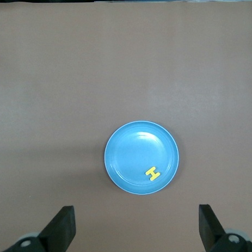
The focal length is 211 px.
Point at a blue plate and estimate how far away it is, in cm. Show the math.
Location: (134, 147)
Edges: (104, 157), (179, 157)
Size in pixels = 179 − 104 = 75 px
True size ≈ 19.9 cm
Depth = focal length × true size / size in pixels = 211 × 19.9 / 75 = 56.0 cm
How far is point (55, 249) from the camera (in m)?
0.118
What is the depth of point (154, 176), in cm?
57.4
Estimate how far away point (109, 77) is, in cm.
57.3
